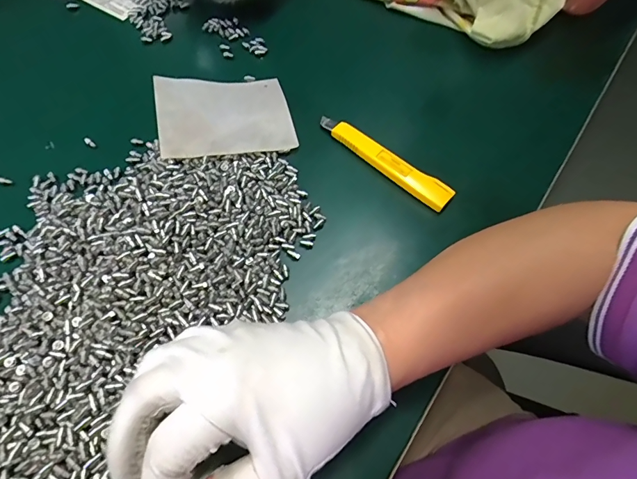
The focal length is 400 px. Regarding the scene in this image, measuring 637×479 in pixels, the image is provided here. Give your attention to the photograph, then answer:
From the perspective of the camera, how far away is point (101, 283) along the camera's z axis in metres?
0.264

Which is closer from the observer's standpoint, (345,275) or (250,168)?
(345,275)

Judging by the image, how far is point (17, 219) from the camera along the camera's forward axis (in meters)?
0.294

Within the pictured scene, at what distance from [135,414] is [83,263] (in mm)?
145

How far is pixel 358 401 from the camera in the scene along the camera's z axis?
19.0 centimetres

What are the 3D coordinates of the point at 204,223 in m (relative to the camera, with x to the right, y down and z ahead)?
(-0.082, -0.012, 0.287)

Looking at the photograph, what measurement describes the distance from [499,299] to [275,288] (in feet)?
0.472

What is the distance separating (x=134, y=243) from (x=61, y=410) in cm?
10.8

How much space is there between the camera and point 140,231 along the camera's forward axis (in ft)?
0.906

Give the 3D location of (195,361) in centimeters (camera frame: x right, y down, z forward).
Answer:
(-5.5, 5.5, 17.8)

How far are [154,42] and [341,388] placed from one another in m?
0.372

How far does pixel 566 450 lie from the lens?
22.4 centimetres

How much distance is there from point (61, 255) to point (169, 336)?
0.096 metres

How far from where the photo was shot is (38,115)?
1.135ft

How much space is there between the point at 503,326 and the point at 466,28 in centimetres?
31.6

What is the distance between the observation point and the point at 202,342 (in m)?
0.192

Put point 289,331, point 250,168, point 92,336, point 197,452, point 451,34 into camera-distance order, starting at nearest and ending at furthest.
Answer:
point 197,452 → point 289,331 → point 92,336 → point 250,168 → point 451,34

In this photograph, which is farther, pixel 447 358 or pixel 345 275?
pixel 345 275

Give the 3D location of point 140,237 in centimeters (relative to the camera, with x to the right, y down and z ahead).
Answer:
(-12.3, -0.2, 27.6)

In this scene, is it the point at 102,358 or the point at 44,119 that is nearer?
the point at 102,358

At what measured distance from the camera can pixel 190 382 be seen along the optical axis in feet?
0.562

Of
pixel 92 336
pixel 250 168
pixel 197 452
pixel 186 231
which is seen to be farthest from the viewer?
pixel 250 168

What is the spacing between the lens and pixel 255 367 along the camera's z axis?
174mm
